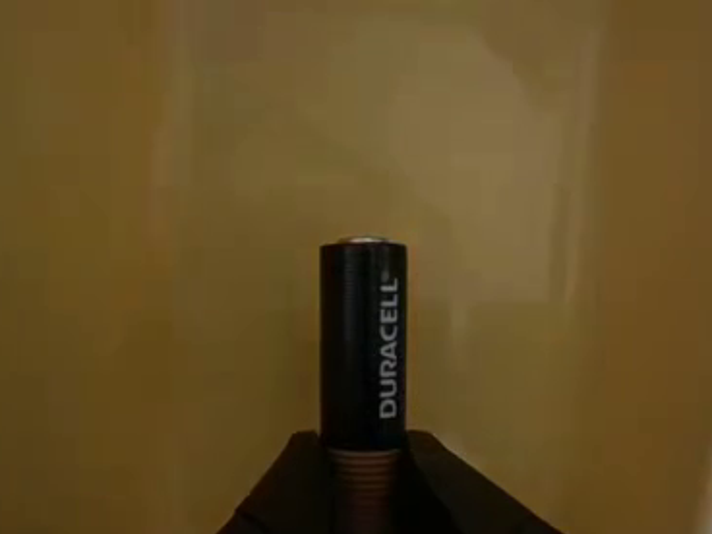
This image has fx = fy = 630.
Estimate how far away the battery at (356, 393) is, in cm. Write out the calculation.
Physical span ≈ 1.3 cm
Edge pixels: (320, 393), (405, 393)
Span in the image = 405 - 320 = 85 px
Distance from the camera = focal length · physical span / span in the image = 630 · 1.3 / 85 = 9.6 cm
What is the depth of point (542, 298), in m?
0.12
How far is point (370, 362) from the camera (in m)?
0.09
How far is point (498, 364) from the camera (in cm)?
12.1
